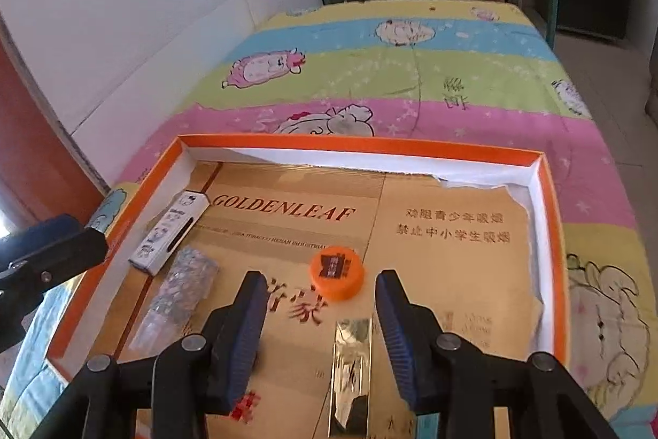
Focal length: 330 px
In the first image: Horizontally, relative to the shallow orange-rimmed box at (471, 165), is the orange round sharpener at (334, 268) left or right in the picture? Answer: left
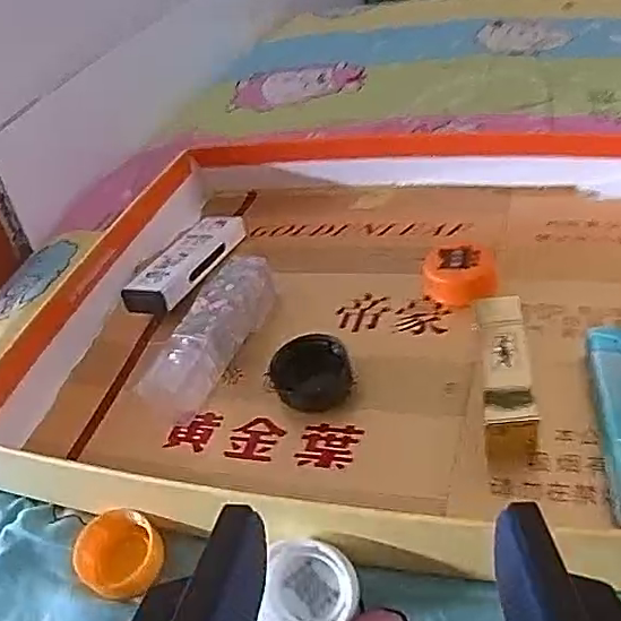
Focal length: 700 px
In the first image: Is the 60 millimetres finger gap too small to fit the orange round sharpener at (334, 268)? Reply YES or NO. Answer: NO
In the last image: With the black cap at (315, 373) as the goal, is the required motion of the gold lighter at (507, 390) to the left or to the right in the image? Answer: left
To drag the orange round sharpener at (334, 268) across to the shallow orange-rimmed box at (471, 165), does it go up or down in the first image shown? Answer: up
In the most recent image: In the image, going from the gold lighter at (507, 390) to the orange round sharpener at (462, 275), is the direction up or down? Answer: up
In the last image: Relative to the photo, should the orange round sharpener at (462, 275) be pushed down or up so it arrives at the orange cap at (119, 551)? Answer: down
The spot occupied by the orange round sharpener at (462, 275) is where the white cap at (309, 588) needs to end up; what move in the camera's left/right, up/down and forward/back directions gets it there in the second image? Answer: 53 millimetres right; 98 millimetres up; 84 millimetres forward
